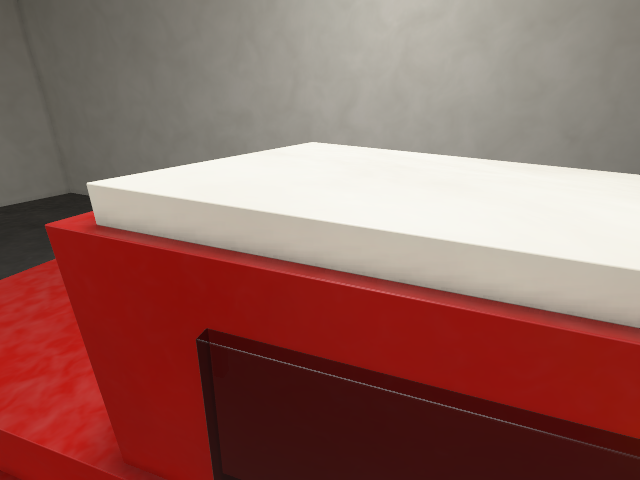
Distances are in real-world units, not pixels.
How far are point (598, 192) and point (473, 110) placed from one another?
9.066 feet

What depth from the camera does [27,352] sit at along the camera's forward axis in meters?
0.688

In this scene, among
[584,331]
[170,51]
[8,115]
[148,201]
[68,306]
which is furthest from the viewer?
[8,115]

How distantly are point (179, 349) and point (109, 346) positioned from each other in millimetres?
116

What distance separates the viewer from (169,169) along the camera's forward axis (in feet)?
1.323

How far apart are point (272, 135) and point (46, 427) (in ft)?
10.706

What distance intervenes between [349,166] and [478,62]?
2941 mm

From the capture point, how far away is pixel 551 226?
287mm

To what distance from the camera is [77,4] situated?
3.360 meters

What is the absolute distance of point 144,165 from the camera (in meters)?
3.971

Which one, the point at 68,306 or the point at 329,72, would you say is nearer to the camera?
the point at 68,306

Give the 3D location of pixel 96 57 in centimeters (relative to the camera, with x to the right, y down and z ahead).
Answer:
(-285.6, -233.2, 355.0)

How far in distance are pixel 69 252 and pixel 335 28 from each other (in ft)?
10.892

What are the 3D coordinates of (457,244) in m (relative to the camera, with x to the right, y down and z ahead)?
(0.114, 0.004, 0.230)

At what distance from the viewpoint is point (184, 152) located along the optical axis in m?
3.739

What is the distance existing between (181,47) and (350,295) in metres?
4.121

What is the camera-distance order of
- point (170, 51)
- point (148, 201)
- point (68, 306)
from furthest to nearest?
point (170, 51)
point (68, 306)
point (148, 201)

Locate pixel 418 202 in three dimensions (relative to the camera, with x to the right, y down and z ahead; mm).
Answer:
(120, -45, 337)

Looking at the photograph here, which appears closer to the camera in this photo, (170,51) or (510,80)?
(510,80)

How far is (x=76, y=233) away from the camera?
1.009ft

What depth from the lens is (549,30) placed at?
2.430 m

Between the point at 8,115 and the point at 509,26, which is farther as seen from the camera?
the point at 8,115

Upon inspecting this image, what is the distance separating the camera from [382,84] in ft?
9.473
